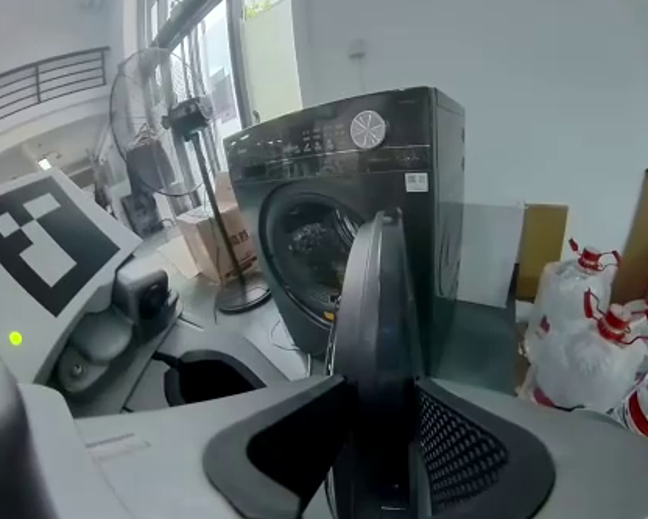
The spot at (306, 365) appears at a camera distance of 93 cm.
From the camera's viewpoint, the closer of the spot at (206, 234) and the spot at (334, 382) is the spot at (334, 382).
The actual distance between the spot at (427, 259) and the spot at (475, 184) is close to 73 cm.
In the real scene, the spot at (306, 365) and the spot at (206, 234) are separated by 103 cm, point to point.
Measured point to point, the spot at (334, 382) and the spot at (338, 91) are 135 cm apart.
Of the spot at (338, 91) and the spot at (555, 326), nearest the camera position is the spot at (555, 326).
